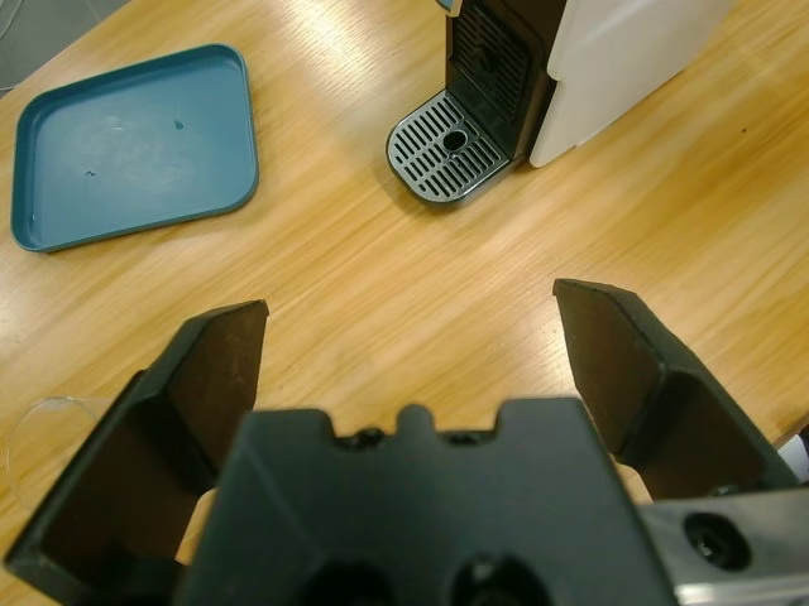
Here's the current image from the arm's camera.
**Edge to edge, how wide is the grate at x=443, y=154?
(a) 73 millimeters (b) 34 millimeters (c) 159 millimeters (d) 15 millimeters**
a

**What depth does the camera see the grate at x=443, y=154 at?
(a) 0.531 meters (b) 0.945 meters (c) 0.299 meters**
c

